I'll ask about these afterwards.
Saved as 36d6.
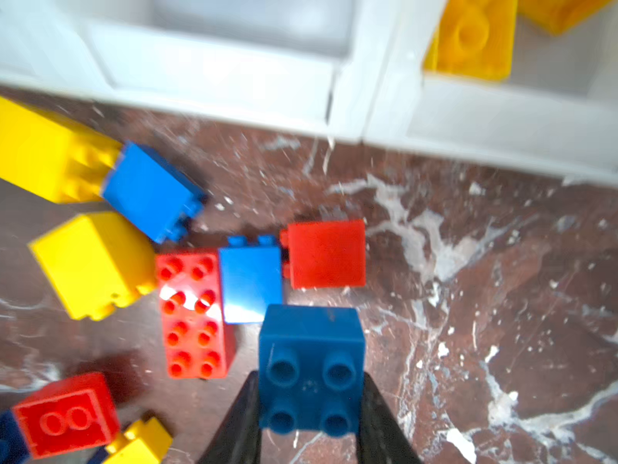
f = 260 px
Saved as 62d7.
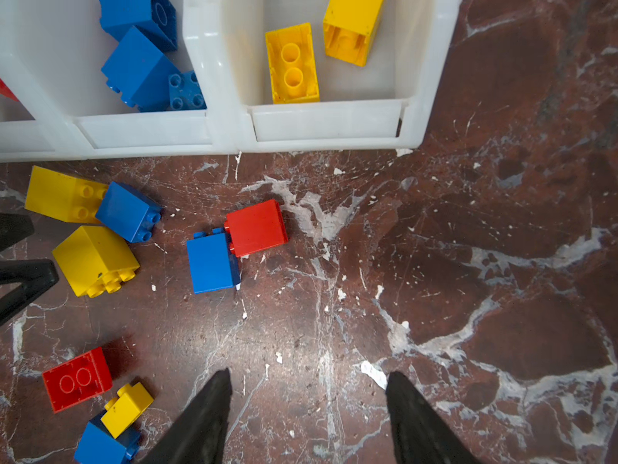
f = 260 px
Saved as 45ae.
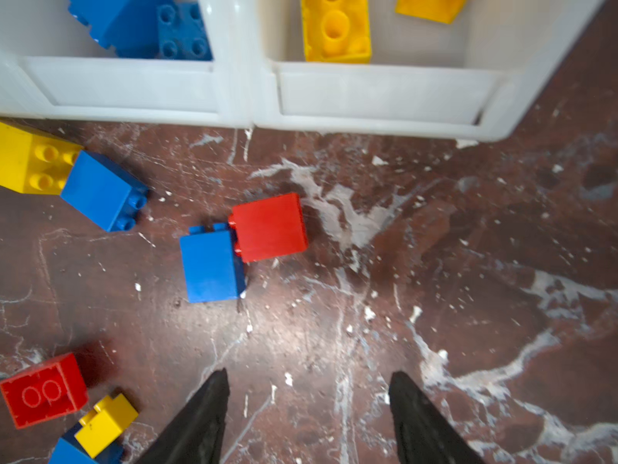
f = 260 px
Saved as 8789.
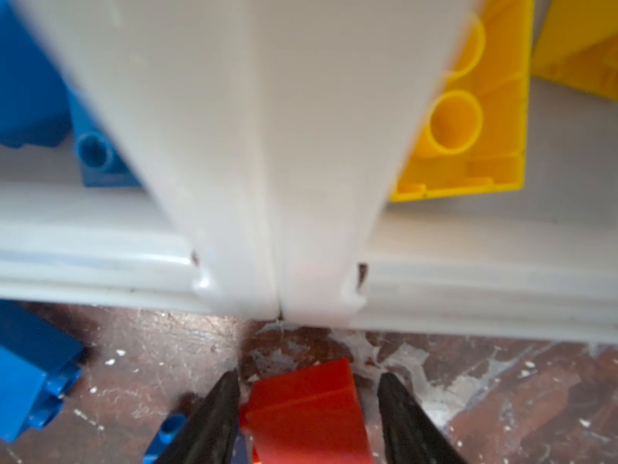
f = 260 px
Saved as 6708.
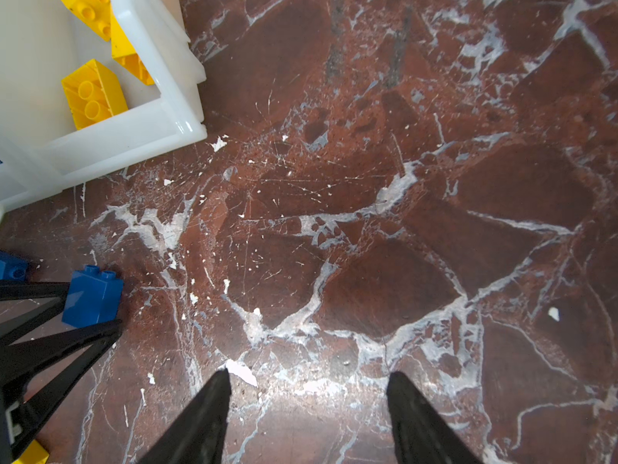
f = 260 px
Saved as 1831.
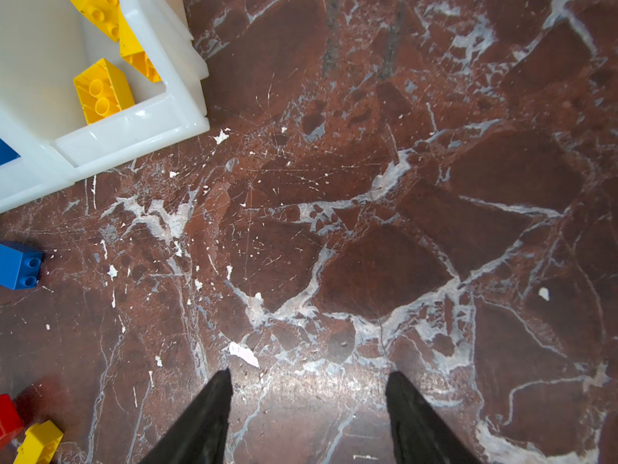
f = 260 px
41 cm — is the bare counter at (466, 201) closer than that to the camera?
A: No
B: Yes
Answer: B
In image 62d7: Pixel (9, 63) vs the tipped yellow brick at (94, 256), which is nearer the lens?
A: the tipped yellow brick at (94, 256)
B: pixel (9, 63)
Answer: B
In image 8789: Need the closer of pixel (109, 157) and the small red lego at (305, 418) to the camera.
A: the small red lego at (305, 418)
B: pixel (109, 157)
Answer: B
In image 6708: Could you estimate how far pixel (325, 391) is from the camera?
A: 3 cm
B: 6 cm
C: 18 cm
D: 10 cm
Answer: C
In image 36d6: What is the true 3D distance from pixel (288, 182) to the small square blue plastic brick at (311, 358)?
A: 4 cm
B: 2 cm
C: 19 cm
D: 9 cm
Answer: D
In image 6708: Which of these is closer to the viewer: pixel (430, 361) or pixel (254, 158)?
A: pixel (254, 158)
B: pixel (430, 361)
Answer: B
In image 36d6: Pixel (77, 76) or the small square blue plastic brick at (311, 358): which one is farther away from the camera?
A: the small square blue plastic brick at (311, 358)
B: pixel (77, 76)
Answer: B
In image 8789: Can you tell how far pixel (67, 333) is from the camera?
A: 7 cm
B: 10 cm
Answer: B
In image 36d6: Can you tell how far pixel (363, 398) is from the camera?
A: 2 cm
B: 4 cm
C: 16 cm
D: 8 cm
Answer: D
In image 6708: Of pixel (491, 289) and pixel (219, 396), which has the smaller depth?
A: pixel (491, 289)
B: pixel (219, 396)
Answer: B
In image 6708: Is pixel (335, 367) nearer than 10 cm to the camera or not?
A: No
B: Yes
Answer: A
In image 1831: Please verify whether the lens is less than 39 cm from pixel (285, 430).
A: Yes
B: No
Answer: A
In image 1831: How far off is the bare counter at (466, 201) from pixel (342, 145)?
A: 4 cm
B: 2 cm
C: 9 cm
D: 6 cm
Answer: C
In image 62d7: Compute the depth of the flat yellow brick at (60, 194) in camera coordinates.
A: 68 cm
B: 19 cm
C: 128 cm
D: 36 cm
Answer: B
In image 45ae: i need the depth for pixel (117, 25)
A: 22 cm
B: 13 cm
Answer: B
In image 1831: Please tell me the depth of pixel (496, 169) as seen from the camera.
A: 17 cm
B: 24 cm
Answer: A
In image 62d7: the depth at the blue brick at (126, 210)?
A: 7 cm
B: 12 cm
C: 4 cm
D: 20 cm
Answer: D
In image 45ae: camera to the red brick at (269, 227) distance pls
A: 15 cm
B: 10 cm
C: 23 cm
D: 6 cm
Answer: A
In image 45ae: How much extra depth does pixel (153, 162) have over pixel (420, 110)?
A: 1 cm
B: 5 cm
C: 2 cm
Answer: B
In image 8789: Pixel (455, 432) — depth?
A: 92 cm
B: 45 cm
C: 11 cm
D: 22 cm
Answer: C
